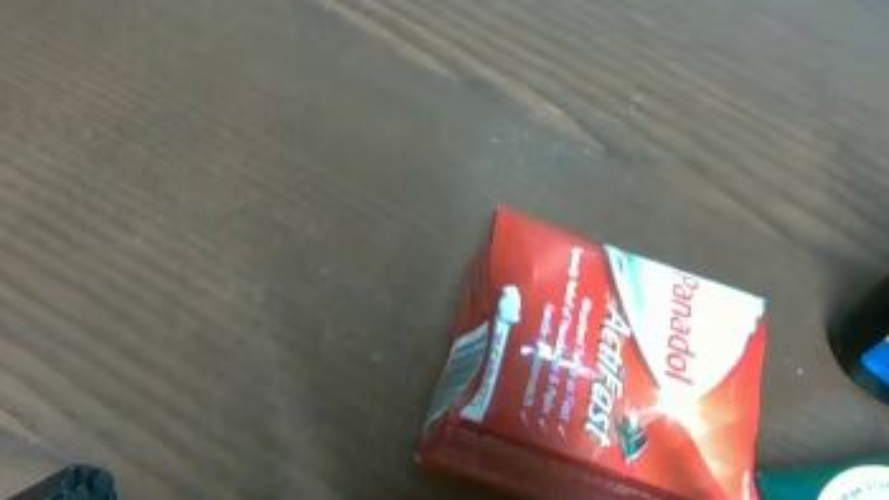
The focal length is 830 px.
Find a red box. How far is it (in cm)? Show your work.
Location: (593, 414)
Endpoints: (452, 332), (755, 435)
Size in the image = sqrt((755 - 452)**2 + (435 - 332)**2) = 320 px
True size ~ 8.5 cm
Depth = focal length * true size / size in the image = 830 * 8.5 / 320 = 22.0 cm
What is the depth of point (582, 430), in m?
0.20
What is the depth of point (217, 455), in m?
0.21
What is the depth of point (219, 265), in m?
0.24
